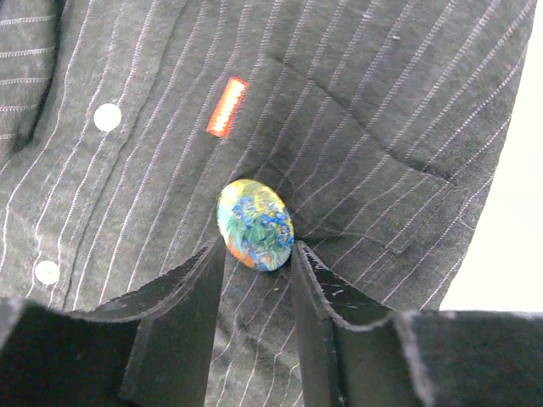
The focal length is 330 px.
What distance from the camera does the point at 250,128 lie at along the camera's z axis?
14.1cm

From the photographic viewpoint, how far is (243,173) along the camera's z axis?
148mm

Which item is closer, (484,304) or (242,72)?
(242,72)

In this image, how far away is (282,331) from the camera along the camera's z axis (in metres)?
0.17

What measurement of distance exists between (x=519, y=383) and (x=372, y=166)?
0.11 meters

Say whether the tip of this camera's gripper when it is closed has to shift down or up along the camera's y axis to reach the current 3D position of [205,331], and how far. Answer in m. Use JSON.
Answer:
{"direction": "down", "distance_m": 0.024}

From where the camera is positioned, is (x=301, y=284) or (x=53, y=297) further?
(x=53, y=297)

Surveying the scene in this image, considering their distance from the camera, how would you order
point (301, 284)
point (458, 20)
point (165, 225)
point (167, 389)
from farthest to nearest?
point (165, 225) → point (458, 20) → point (301, 284) → point (167, 389)

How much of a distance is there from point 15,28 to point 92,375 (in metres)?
0.17

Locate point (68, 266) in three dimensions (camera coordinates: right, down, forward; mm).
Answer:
(-99, 30, 162)

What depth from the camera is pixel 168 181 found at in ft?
0.49

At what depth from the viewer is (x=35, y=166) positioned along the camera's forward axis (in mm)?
152

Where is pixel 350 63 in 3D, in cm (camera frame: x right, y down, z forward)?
(3.2, -5.7, 13.1)

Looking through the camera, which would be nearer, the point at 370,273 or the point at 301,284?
the point at 301,284

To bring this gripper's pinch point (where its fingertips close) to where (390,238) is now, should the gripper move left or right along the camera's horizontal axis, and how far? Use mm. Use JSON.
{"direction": "right", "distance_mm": 58}

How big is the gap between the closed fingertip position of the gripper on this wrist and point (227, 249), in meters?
0.02

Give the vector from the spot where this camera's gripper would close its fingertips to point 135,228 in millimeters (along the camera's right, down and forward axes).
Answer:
(-58, -7, 6)

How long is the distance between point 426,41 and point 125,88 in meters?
0.12

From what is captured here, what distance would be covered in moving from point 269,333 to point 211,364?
1.45 inches

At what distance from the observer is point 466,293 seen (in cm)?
16.1

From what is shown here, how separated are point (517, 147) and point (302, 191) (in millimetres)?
98

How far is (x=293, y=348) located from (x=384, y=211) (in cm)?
8.3

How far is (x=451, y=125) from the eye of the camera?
0.429 feet

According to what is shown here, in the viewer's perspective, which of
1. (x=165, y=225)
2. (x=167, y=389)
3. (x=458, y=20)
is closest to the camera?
(x=167, y=389)

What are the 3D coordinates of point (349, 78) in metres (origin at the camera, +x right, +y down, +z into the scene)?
(0.032, -0.051, 0.132)

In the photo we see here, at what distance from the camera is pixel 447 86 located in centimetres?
12.9

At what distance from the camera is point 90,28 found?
143mm
